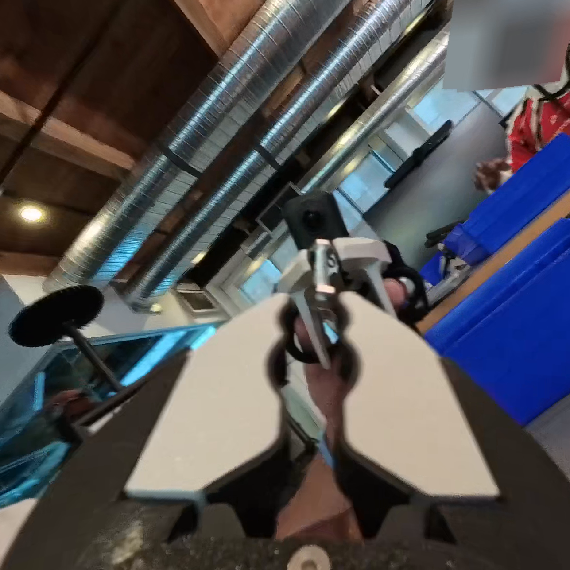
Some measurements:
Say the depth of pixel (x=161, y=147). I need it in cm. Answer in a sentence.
The depth is 295 cm.
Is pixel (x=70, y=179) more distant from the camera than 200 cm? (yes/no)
yes
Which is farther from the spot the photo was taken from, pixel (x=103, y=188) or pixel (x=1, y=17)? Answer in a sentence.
Pixel (x=103, y=188) is more distant.
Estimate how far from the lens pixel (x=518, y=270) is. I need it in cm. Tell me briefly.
About 48 cm from the camera.
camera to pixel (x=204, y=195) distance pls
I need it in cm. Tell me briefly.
371 cm, roughly.
